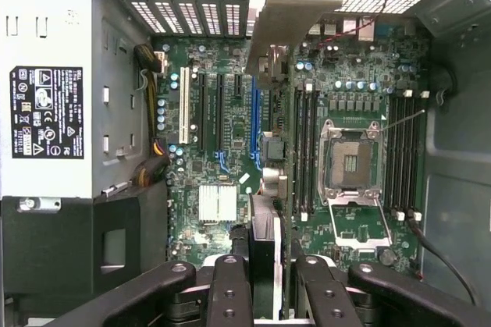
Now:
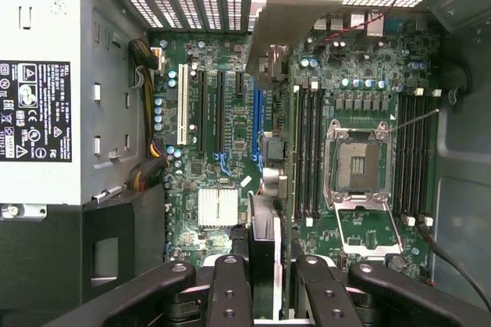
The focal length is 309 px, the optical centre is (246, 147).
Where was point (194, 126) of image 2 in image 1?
[195, 125]
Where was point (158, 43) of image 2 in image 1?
[160, 47]
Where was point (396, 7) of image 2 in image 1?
[386, 13]
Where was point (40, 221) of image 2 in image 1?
[55, 213]
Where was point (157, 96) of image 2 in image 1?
[160, 97]
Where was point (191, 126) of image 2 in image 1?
[192, 126]
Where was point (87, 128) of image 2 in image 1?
[97, 128]
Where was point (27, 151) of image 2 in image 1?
[43, 149]
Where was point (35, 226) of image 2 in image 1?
[50, 218]
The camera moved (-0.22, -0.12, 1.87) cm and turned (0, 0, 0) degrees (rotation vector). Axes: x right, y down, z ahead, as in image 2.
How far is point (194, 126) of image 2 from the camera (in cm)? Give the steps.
Match in image 1: (195, 125)
Lens distortion: small
With the camera's turn undone = (195, 125) rotated by (0, 0, 0) degrees = (195, 125)
Shift in x = 195 - 194 = 1 px, too small to triangulate
Depth by eye: about 33.9 cm
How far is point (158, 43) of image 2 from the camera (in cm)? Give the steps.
Match in image 1: (160, 47)
Lens distortion: small
With the camera's turn undone = (160, 47) rotated by (0, 0, 0) degrees = (160, 47)
Shift in y = 47 - 43 = 4 px, too small to triangulate
Depth by eye: about 33.6 cm
